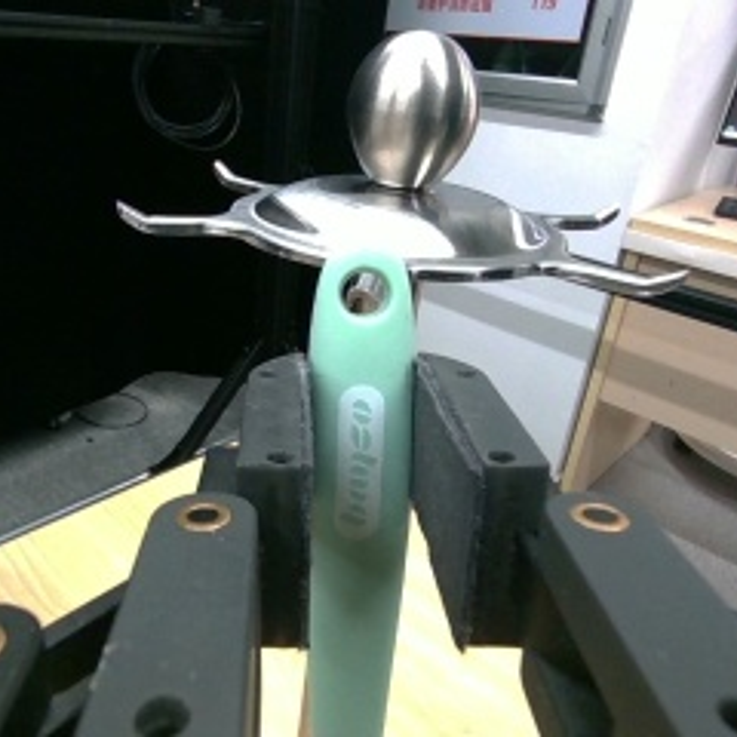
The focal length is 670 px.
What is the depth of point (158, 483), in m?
0.700
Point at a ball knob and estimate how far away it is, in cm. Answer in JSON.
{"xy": [416, 99], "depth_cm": 14.9}
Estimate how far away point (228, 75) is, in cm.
154.4
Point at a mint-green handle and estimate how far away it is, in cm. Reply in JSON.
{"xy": [360, 345], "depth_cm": 9.7}
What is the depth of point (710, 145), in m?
1.553
